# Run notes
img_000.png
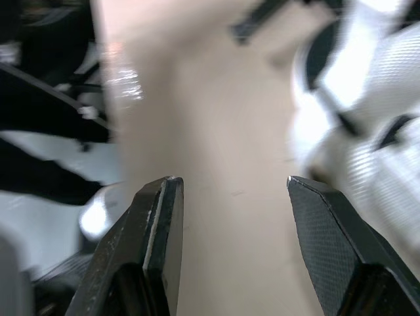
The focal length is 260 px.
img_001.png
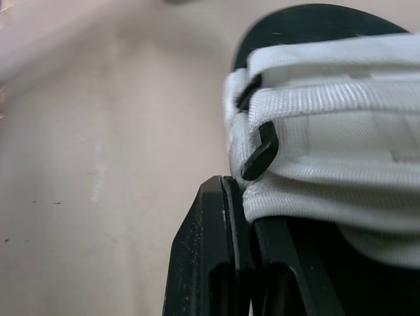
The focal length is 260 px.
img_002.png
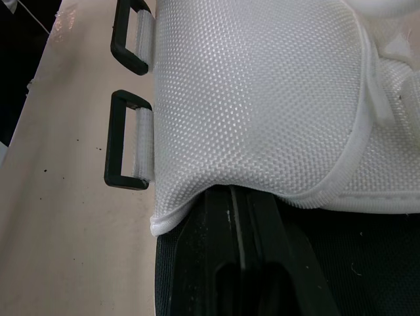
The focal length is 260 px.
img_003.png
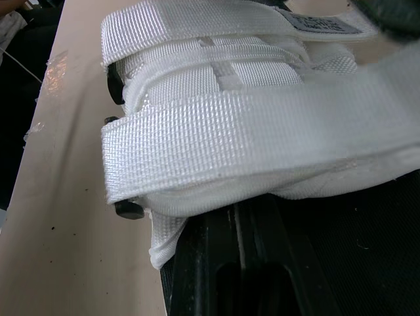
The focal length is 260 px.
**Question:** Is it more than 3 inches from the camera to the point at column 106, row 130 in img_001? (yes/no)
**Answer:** Yes

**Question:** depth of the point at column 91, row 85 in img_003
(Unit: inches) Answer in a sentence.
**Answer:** The depth at the point at column 91, row 85 in img_003 is 8.6 inches.

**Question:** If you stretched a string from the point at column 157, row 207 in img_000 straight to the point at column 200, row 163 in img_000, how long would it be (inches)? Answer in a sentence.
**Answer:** The vector from the point at column 157, row 207 in img_000 to the point at column 200, row 163 in img_000 has a length of 3.8 inches.

